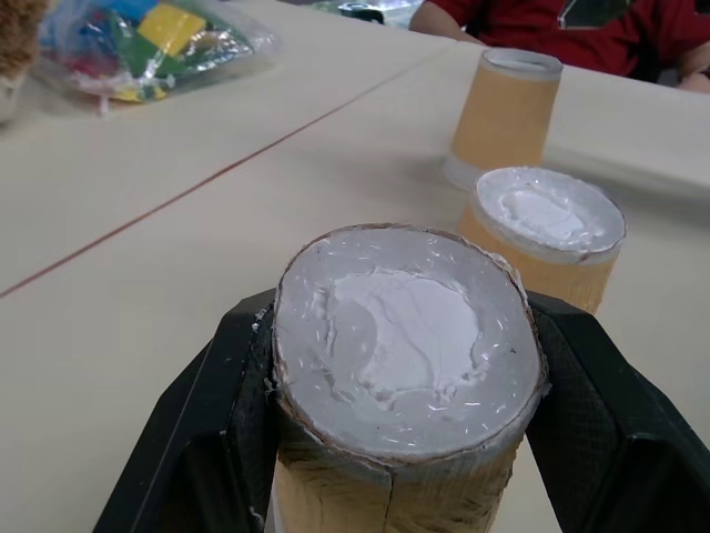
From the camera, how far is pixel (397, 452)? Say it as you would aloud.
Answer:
six centimetres
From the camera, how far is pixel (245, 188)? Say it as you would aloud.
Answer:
twenty-nine centimetres
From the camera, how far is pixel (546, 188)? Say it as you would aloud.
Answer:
sixteen centimetres
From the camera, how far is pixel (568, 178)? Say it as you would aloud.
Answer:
seventeen centimetres
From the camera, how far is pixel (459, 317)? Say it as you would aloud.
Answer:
eight centimetres
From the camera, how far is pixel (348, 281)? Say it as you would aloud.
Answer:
eight centimetres
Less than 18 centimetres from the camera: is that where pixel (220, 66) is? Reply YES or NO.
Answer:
NO
